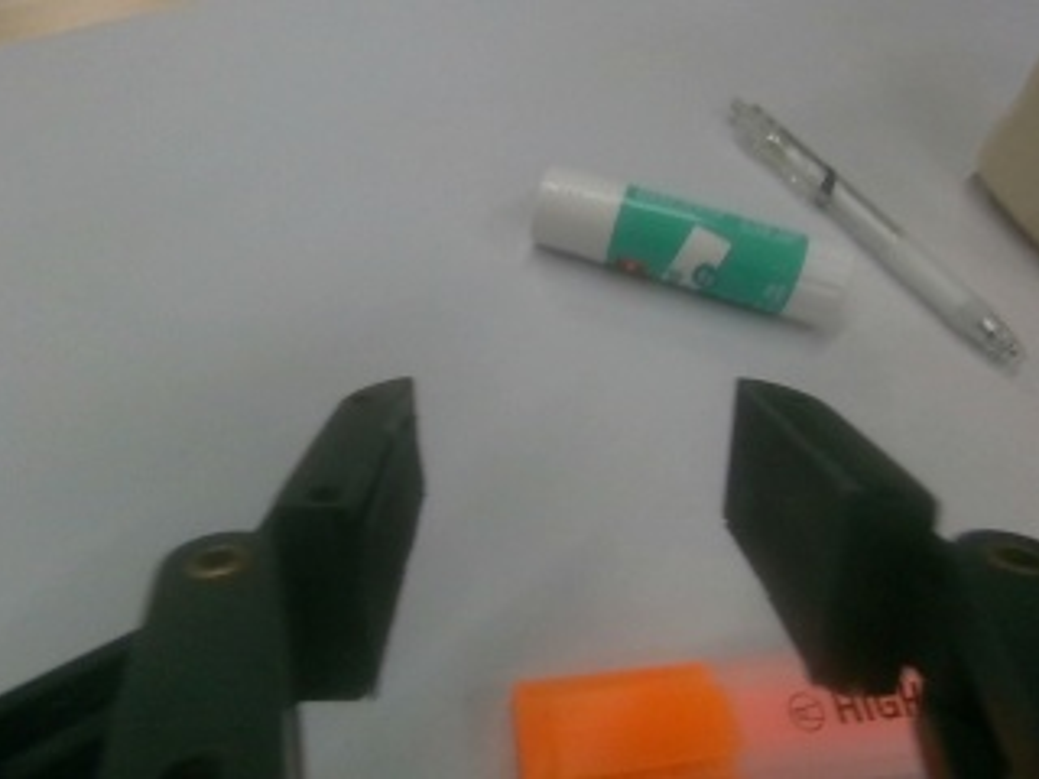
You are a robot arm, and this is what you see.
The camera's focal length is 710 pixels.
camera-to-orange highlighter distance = 13.6 centimeters
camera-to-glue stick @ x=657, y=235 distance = 21.4 centimeters
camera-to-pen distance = 27.3 centimeters
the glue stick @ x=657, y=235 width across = 2.4 centimeters
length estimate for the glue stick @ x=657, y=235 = 9.4 centimeters
